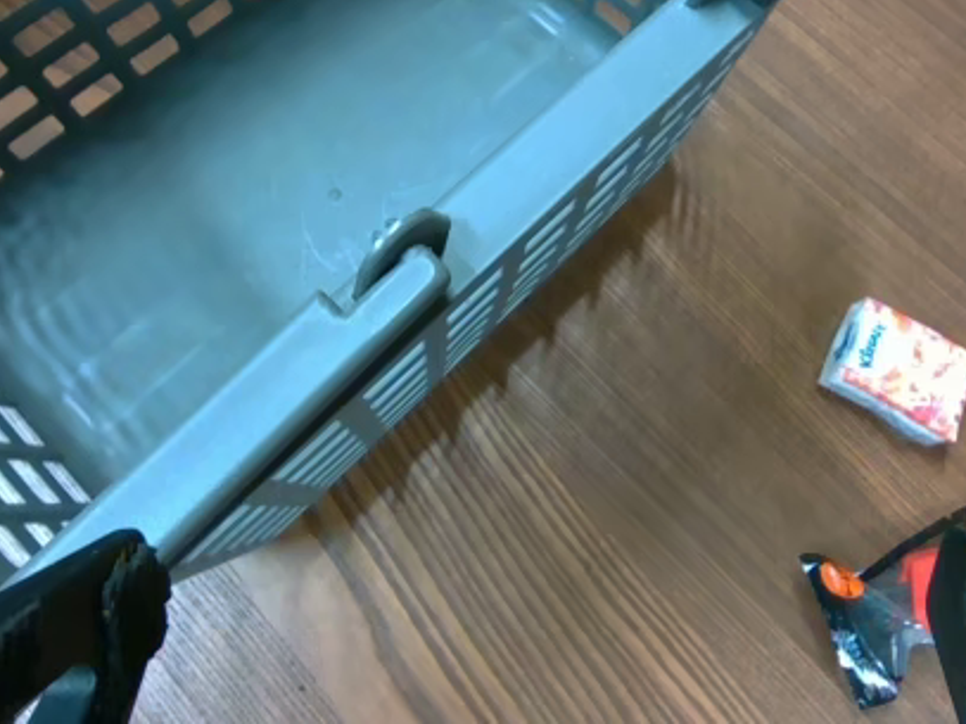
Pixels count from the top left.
Question: Which way is the blue-grey plastic basket seen at (226, 117), left or right of the gripper jaws?
Answer: left

Question: How far ahead of the fingertips, along the gripper's axis, is the blue-grey plastic basket seen at (226, 117) (m)? Leave out the unit.
Answer: 0.348

